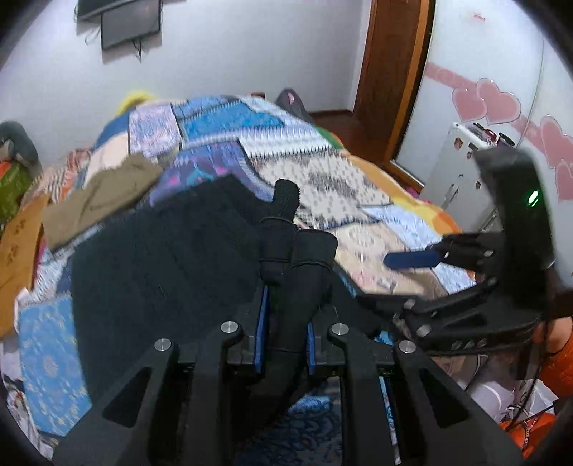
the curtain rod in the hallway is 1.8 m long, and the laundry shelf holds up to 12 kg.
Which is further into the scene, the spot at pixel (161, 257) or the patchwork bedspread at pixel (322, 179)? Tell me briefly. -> The patchwork bedspread.
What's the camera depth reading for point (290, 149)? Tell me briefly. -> Roughly 18.8 inches.
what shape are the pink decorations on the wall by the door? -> they're heart-shaped.
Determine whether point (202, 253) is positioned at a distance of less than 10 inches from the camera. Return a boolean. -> true
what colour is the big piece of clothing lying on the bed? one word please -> black
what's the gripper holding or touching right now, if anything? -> some dark fabric
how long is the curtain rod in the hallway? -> the curtain rod in the hallway is 1.8 m long.
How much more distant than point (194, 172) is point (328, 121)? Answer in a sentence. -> It's 66.4 inches farther away.
